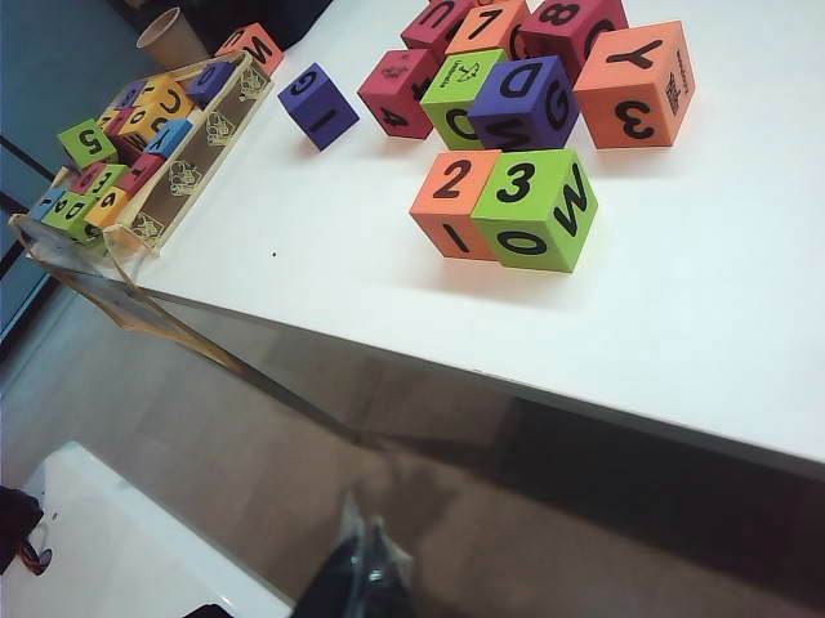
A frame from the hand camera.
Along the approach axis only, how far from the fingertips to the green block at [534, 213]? ~0.240 meters
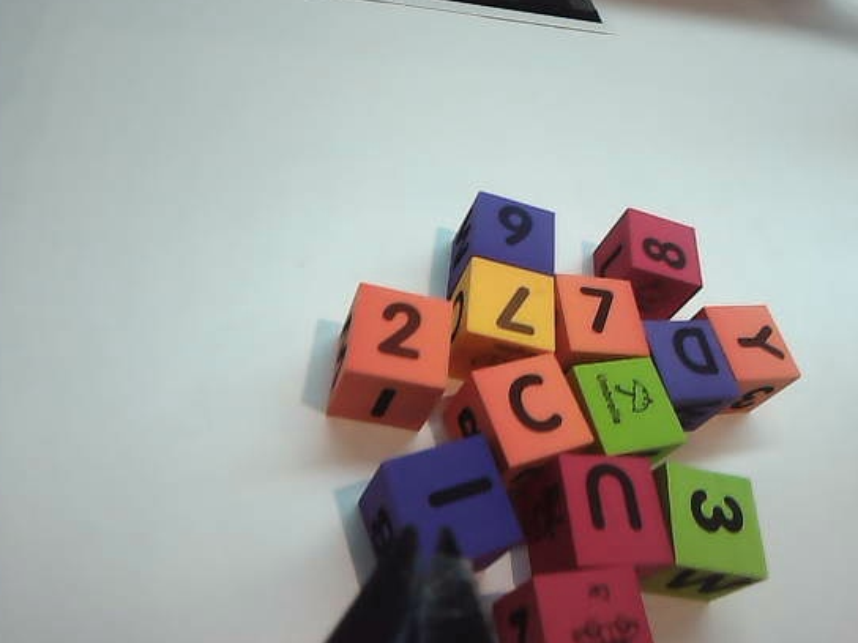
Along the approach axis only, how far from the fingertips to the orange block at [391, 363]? ~0.211 meters
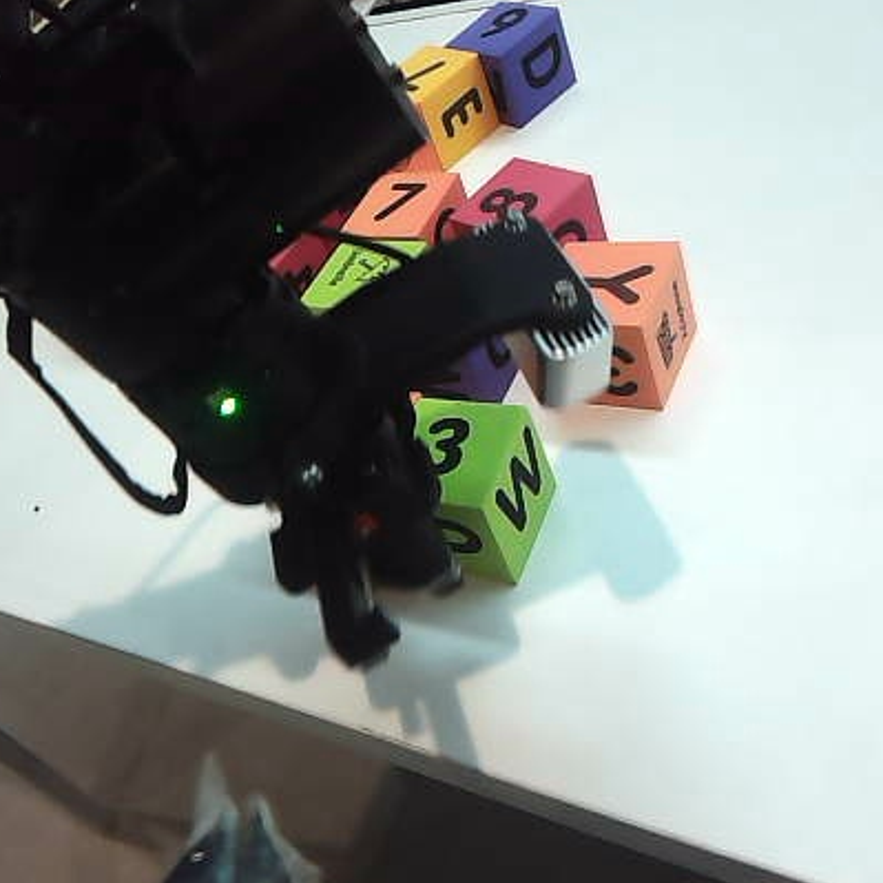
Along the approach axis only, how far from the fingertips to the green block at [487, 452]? ~0.264 meters
